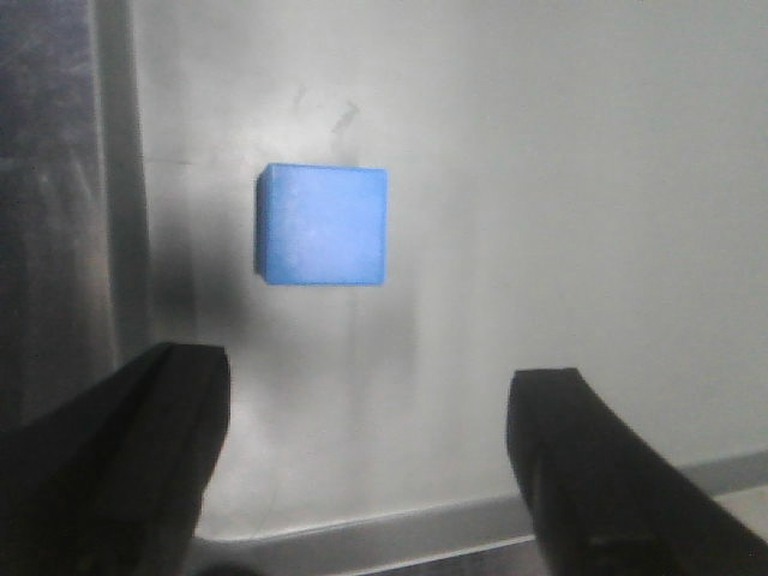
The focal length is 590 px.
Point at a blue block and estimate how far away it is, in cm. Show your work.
Pixel: (322, 223)
Edges: (319, 285), (323, 166)
Span in the image = √((323 − 319)² + (285 − 166)²) = 119 px
True span ≈ 3.3 cm
Distance = focal length × true span / span in the image = 590 × 3.3 / 119 = 16.4 cm
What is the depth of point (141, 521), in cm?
7.3
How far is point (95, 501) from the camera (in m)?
0.076
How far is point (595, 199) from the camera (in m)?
0.243
